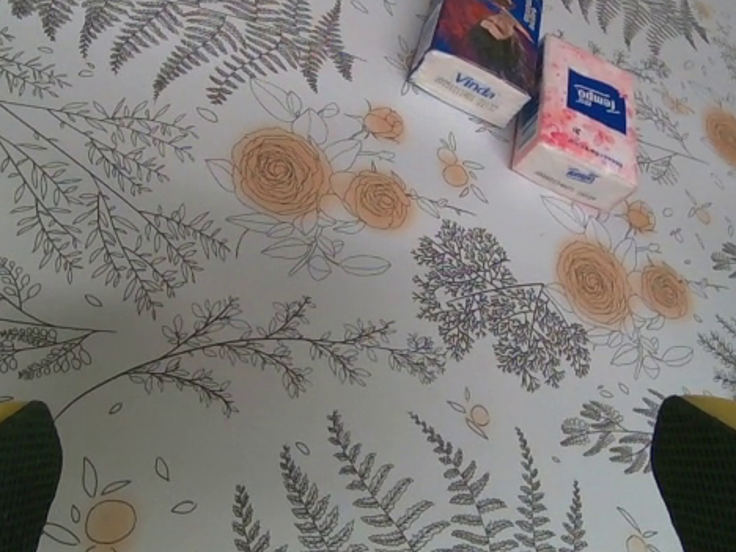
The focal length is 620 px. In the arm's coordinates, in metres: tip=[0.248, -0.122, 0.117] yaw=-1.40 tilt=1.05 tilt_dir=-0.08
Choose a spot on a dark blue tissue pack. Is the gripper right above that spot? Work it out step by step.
Dark blue tissue pack: pixel (477, 62)
Spot straight below the gripper: (212, 497)
Gap right in the picture ~ 0.093 m
Gap up in the picture ~ 0.172 m
Picture right, in the arm's axes = (cos(yaw), sin(yaw)) = (cos(-1.40), sin(-1.40)) = (0.170, -0.985)
Picture up, in the arm's axes = (-sin(yaw), cos(yaw)) = (0.985, 0.170)
Move = gap right * picture right + gap up * picture up = 0.093 * (0.170, -0.985) + 0.172 * (0.985, 0.170) = (0.185, -0.062) m
Goal = tip + move = (0.248, -0.122) + (0.185, -0.062) = (0.433, -0.184) m
Distance to move = sqrt(0.185**2 + (-0.062)**2) = 0.195 m
Lined up (within 0.02 m)? 0.195 >= 0.02, so no
